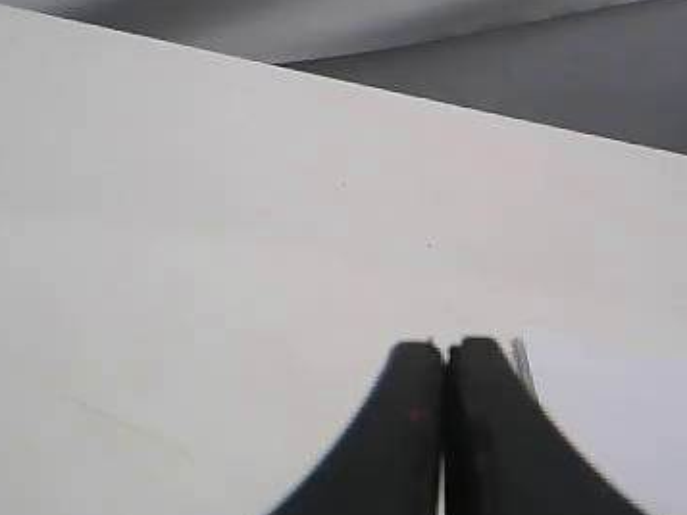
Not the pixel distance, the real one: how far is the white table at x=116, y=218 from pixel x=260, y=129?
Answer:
14.7 centimetres
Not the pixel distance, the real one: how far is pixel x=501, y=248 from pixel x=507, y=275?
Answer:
2.7 centimetres
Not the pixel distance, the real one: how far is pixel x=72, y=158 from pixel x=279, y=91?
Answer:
18.0 centimetres
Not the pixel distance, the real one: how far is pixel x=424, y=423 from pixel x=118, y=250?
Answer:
39.3 centimetres
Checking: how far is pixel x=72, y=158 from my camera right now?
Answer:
53.0 centimetres
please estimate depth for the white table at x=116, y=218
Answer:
49.2 centimetres
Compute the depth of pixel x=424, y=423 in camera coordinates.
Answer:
9.4 centimetres
